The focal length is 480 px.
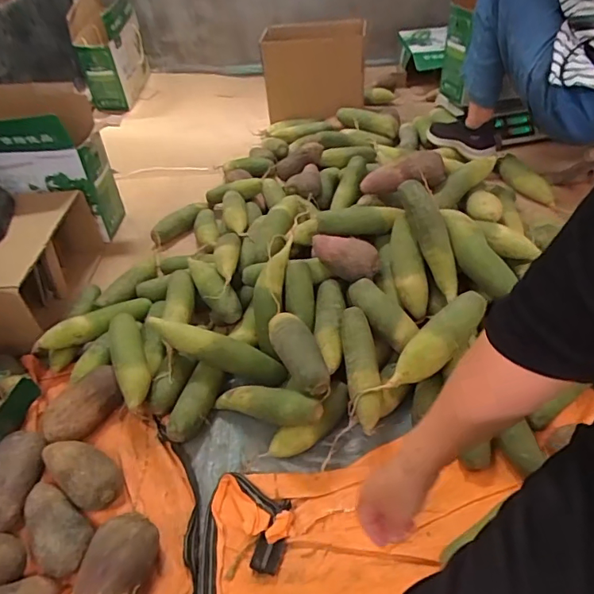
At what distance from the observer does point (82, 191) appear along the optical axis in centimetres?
111.5

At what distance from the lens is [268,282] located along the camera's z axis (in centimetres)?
85.5

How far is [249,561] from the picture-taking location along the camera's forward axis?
0.636 meters

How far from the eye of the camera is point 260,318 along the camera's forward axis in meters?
0.869

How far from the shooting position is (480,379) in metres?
0.402

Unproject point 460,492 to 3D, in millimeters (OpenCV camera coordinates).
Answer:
(238, 284, 691)

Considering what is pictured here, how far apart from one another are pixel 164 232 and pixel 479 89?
0.907 meters

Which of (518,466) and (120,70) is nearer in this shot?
(518,466)

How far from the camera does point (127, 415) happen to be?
825 mm

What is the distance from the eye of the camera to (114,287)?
1019mm

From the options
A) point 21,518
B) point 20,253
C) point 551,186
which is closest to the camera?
point 21,518

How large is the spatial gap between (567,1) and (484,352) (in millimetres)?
938

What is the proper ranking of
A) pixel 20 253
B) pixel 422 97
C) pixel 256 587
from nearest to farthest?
pixel 256 587 < pixel 20 253 < pixel 422 97

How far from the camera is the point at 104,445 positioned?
777 millimetres

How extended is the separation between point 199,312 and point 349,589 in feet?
1.945

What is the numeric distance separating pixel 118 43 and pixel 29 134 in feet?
3.629

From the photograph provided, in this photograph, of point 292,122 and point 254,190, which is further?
point 292,122

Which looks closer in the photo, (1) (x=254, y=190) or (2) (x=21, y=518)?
(2) (x=21, y=518)

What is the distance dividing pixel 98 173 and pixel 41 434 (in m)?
0.661

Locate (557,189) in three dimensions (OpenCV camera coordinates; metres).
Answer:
(0.710, -0.293, 1.294)

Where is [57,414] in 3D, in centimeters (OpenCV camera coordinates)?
(-38.9, 19.0, 77.3)

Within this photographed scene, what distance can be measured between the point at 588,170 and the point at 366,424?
2.994 feet

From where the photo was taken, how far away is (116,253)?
3.981 ft
